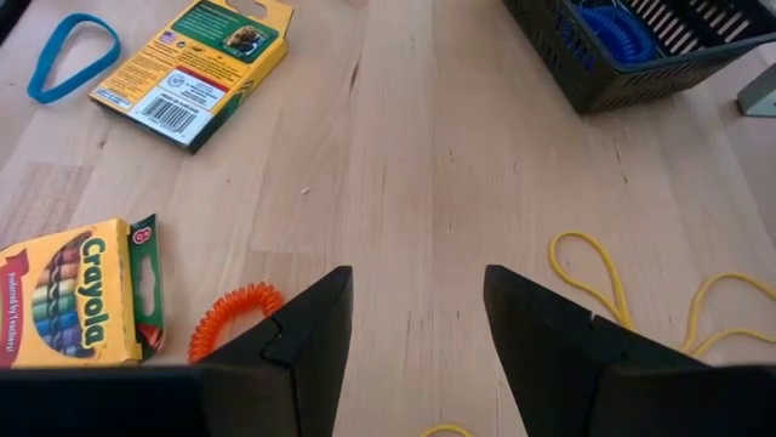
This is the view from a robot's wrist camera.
Q1. For the next grasp on the yellow crayon box at (182,85), shift left or shift right?
A: right
B: left
A1. B

Q2. Along the approach vector, what's the offset from the TCP to the yellow crayon box at (182,85)?
A: 41 cm
B: 25 cm
C: 9 cm
D: 15 cm
A2. D

Q3. Should you shift left or right to be lined up with the Crayola crayon box at (76,321)?
A: left
B: right
A3. A

Q4. How do I reposition the tool tip sideways and up or down so it's aimed at the blue coil at (618,28)?
A: right: 14 cm, up: 8 cm
B: left: 14 cm, down: 8 cm
C: left: 14 cm, up: 8 cm
D: right: 14 cm, down: 8 cm
A4. A

Q5. Give me the in-plane correction for aiming the gripper at the orange coil at (249,298).
A: right: 7 cm, up: 4 cm
B: left: 7 cm, down: 4 cm
C: right: 7 cm, down: 4 cm
D: left: 7 cm, up: 4 cm
A5. B

Q6. How far in front of the end effector tip, along its axis, is the Crayola crayon box at (76,321)?
A: 33 cm
B: 5 cm
C: 17 cm
D: 9 cm
A6. B

Q7. if the hand moves 30 cm straight ahead, does it still fall short of the blue coil at (618,28)
A: Yes
B: No
A7. B

